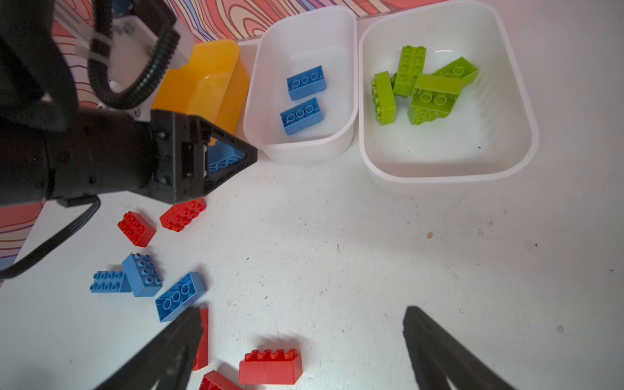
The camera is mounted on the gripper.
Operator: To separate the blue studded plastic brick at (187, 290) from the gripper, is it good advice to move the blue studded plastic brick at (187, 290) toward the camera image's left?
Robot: yes
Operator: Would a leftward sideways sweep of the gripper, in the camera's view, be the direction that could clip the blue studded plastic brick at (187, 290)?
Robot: yes
